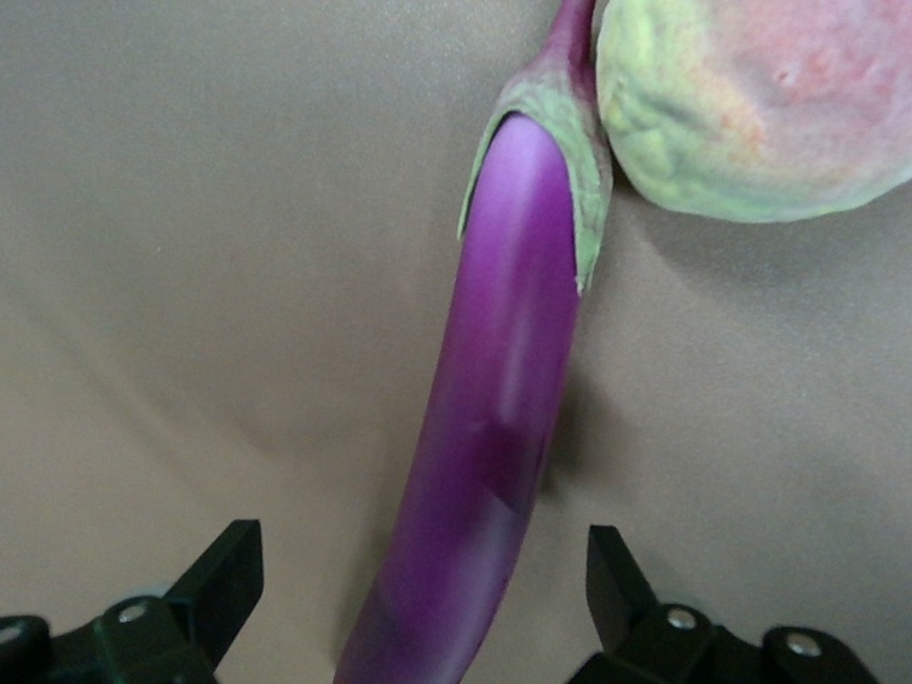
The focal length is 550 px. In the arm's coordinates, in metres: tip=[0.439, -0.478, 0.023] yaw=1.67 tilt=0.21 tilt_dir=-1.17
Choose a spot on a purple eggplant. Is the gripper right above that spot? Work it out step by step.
Purple eggplant: at (536, 200)
Where the gripper would land: (425, 556)
Gap right in the image ≈ 0.033 m
Gap up in the image ≈ 0.101 m
Image right, in the arm's axes = (cos(yaw), sin(yaw)) = (cos(1.67), sin(1.67)) = (-0.099, 0.995)
Image up, in the arm's axes = (-sin(yaw), cos(yaw)) = (-0.995, -0.099)
Move = gap right × image right + gap up × image up = 0.033 × (-0.099, 0.995) + 0.101 × (-0.995, -0.099) = (-0.104, 0.023) m
Target = tip + move = (0.439, -0.478) + (-0.104, 0.023) = (0.335, -0.455) m
Length of the move = √((-0.104)² + 0.023²) = 0.107 m
Lined up (within 0.02 m)? 0.107 ≥ 0.02, so no
